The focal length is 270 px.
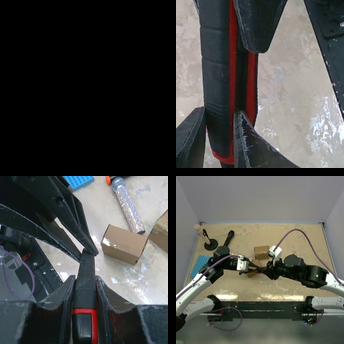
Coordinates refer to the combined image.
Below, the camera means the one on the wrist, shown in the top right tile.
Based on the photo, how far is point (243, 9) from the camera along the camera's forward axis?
0.112m

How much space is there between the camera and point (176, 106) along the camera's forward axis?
484mm

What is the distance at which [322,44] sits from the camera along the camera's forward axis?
1.583 feet

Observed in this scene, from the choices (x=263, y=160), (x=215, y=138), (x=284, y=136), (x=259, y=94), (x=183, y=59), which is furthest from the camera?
(x=183, y=59)

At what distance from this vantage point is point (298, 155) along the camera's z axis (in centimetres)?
40.4

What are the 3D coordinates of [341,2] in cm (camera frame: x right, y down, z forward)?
(15.0, -15.1, 50.1)

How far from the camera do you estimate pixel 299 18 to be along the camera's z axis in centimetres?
52.3

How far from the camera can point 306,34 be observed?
50.1cm

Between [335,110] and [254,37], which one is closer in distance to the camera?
[254,37]

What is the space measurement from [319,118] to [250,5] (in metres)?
0.339

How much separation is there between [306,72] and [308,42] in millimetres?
61

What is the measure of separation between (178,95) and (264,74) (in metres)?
0.167

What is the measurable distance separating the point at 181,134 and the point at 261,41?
0.178 ft

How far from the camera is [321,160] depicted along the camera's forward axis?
0.395 m

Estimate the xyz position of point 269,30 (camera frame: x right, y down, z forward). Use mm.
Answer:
(4, -25, 126)

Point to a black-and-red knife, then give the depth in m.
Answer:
(215, 44), 0.121 m

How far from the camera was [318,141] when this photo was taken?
0.408 m

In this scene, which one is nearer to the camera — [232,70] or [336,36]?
[232,70]
